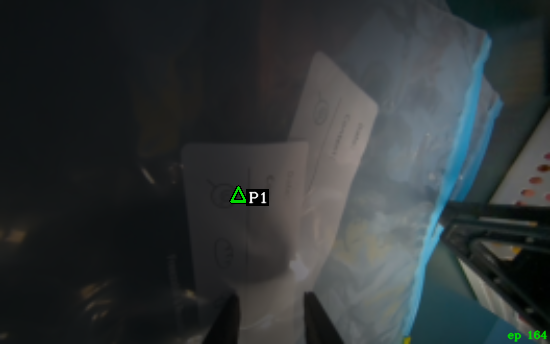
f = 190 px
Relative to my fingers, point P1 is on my left.
